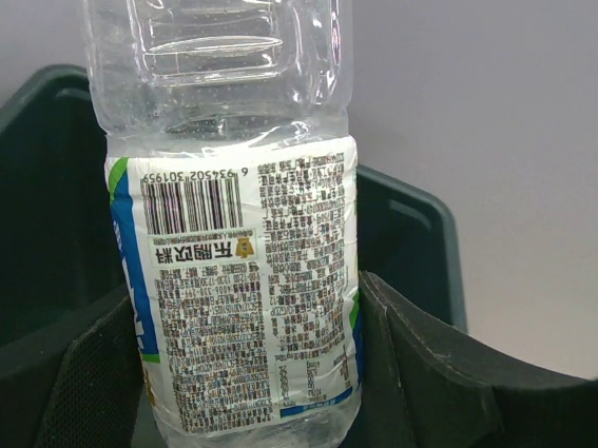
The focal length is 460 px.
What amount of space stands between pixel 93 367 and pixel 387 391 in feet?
0.207

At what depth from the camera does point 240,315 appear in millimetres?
103

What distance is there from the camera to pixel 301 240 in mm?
103

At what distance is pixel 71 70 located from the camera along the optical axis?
29.9 centimetres

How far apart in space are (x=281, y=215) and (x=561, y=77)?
32.6cm

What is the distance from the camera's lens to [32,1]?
31.3 centimetres

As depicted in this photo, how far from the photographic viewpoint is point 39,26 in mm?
326

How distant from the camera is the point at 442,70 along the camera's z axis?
1.185ft

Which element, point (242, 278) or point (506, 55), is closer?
point (242, 278)

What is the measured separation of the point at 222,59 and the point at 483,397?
0.272ft

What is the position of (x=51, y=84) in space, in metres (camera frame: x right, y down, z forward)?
(-0.162, -0.091, 0.290)

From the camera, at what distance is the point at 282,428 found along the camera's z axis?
4.51 inches

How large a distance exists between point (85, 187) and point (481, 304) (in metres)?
0.448

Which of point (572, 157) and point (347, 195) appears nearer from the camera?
point (347, 195)

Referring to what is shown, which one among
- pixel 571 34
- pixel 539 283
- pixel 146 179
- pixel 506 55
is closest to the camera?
pixel 146 179

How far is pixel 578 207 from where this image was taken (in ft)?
1.362

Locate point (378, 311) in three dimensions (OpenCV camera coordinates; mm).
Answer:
(19, 21, 111)

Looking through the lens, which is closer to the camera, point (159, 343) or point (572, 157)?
point (159, 343)

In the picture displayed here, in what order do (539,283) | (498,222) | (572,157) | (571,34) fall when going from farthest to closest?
(539,283) > (498,222) > (572,157) > (571,34)

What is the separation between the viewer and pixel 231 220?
0.320ft

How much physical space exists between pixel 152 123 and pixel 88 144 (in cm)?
27.9

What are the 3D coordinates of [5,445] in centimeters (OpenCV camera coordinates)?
(-4.1, 3.1, 6.2)

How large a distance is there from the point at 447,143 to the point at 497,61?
0.267 feet
